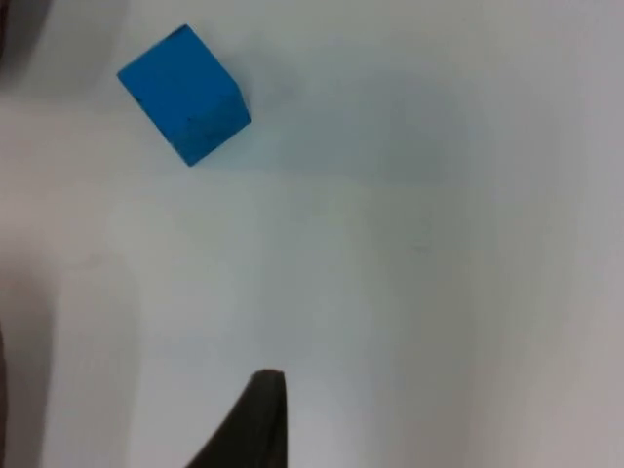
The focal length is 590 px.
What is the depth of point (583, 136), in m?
0.367
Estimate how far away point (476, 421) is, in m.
0.334
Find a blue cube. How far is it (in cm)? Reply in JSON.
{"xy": [180, 85], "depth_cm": 33.5}
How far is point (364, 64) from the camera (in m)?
0.385
